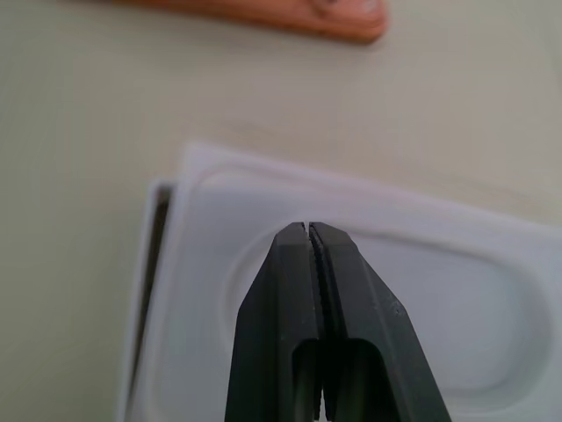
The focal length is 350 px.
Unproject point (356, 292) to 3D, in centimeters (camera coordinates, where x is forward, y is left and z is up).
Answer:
(6.4, -1.5, -1.5)

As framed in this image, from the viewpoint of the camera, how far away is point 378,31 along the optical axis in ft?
0.568

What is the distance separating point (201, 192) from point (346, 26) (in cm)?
11.8

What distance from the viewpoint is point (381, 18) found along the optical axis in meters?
0.174

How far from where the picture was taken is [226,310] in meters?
0.099

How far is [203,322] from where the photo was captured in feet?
0.320

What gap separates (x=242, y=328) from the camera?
6.3 cm

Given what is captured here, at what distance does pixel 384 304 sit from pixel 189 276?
5.7 centimetres

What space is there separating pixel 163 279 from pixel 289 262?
0.158 ft

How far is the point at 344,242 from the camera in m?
0.077

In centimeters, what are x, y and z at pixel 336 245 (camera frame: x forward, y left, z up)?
(7.5, -1.3, -0.8)

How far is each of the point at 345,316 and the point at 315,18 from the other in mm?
148

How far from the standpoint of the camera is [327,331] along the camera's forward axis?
0.199ft

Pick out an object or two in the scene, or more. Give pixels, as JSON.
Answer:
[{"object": "flat white sheet", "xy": [448, 308]}]

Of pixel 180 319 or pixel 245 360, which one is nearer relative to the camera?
pixel 245 360

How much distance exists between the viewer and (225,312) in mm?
99

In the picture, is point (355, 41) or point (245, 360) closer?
point (245, 360)
